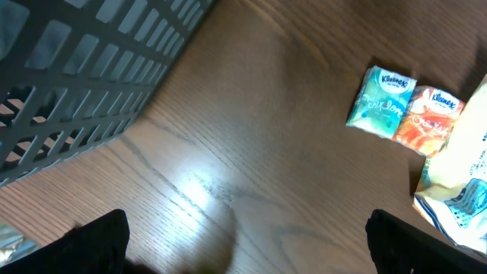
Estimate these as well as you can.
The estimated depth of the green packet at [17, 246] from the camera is 35.5 centimetres.
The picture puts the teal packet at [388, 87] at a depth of 28.1 centimetres.
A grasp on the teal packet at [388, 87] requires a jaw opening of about 5.4 centimetres.
